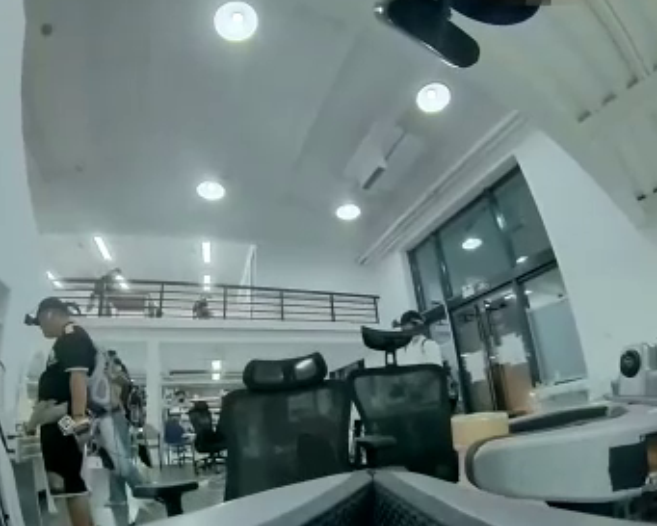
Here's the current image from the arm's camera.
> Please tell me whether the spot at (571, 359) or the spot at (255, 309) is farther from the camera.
Probably the spot at (255, 309).
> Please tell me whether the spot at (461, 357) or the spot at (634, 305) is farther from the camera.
Probably the spot at (461, 357).
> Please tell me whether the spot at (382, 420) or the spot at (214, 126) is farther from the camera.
Probably the spot at (214, 126).
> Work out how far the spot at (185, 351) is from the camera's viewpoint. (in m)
5.20m or so.
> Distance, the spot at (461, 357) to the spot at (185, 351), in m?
They're about 5.33m apart.
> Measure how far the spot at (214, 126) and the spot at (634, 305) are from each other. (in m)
The distance is about 6.50m.
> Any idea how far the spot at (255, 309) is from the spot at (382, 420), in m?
Roughly 5.46m in a straight line.
